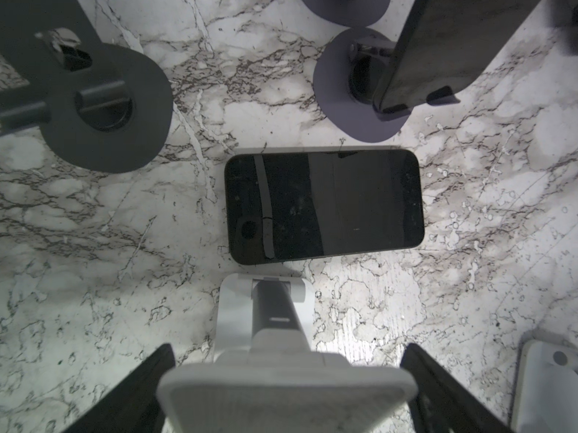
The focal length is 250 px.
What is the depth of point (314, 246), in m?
0.18
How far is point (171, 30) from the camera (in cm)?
17.8
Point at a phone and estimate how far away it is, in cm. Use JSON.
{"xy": [312, 205], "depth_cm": 17.9}
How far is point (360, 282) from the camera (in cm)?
18.8
